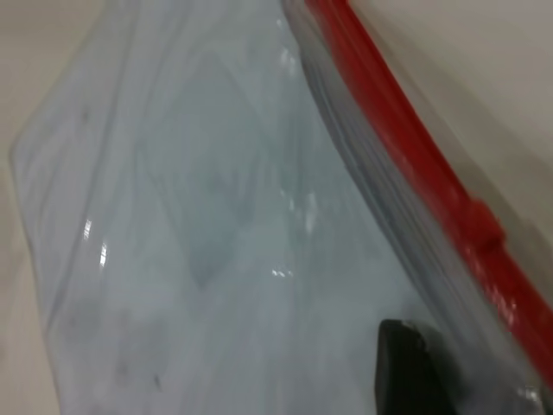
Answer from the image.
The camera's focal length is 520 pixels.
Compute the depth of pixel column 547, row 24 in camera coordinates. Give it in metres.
0.149 m.

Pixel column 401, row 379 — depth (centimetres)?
9.2 cm.

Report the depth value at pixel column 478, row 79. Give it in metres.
0.158 m.

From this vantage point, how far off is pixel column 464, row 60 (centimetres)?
16.2 cm.

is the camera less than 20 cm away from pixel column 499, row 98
Yes.

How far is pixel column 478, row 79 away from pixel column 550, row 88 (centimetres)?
2.0 cm.

